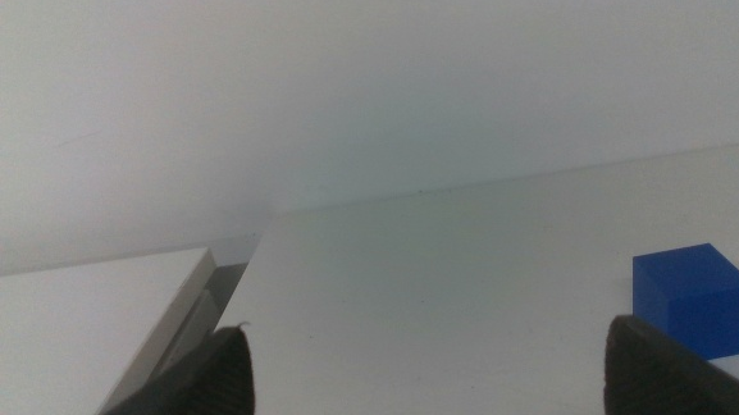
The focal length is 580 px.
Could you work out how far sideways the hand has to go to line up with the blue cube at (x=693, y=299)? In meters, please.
0.158 m right
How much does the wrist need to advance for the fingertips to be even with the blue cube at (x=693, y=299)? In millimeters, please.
190 mm
